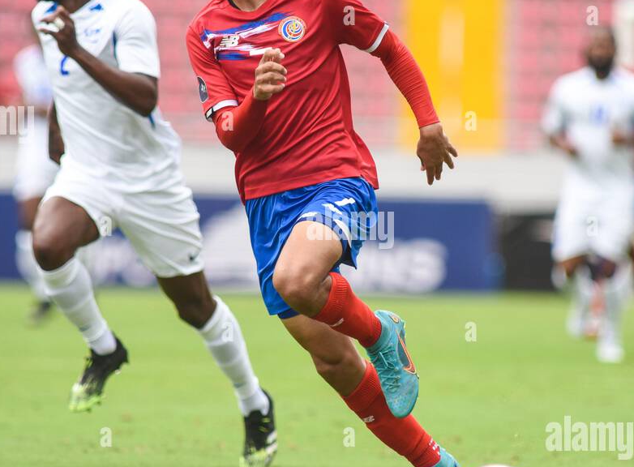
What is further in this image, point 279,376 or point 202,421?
point 279,376

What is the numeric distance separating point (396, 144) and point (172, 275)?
1499cm

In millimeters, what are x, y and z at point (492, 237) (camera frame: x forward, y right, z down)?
(18985, 2338, 59)

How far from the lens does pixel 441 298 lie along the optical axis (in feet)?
60.7

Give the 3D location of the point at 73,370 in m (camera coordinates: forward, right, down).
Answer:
(10.90, -1.85, 1.05)

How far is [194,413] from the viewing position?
8.97 meters

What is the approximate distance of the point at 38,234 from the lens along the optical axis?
6.92m

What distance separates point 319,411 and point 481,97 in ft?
49.9

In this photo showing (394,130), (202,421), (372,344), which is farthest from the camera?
(394,130)

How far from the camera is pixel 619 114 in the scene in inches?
500

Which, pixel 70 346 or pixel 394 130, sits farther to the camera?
pixel 394 130

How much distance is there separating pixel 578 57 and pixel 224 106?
1882cm

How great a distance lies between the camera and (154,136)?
727 cm

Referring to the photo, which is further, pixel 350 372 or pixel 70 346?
pixel 70 346

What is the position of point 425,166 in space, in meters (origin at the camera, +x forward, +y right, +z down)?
(5.85, 0.44, -0.27)

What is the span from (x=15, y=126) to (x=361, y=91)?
6168 mm

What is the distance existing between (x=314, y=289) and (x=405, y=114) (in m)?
18.8

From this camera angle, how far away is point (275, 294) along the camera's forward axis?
5798mm

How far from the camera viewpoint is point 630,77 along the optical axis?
1288 cm

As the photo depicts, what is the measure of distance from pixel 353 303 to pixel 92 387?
1998 millimetres

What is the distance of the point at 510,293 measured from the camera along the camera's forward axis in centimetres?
1920

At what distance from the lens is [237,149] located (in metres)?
5.79

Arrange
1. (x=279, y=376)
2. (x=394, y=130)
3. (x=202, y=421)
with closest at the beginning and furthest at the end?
(x=202, y=421), (x=279, y=376), (x=394, y=130)
